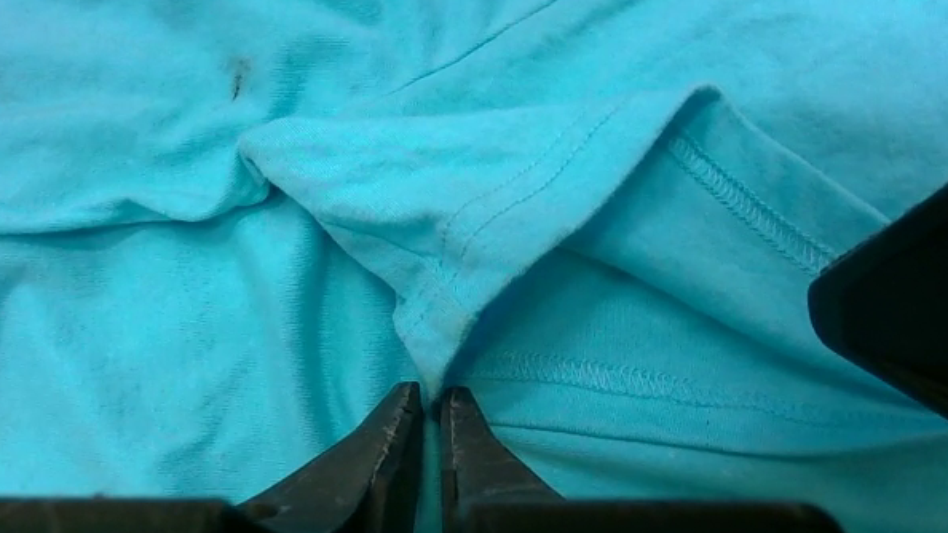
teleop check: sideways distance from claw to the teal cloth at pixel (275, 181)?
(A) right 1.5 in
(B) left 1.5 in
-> (B) left 1.5 in
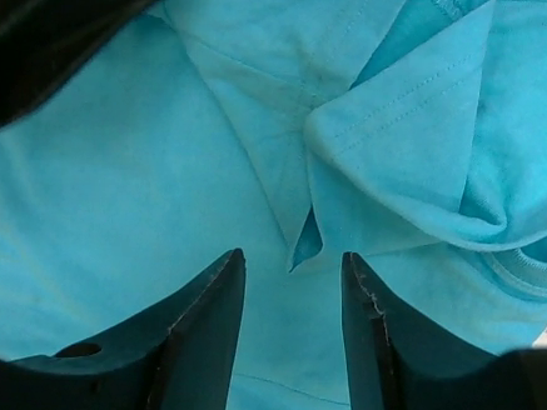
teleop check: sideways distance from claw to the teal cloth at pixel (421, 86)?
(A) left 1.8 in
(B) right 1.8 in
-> (B) right 1.8 in
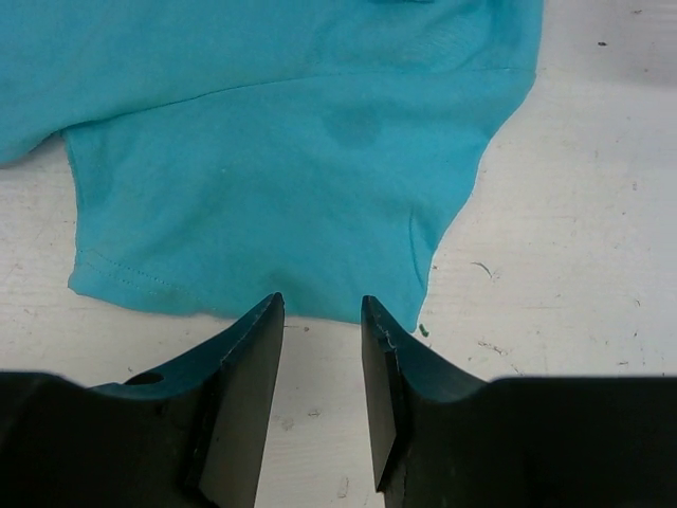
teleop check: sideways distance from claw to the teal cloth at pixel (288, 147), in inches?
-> Left 0.7 in
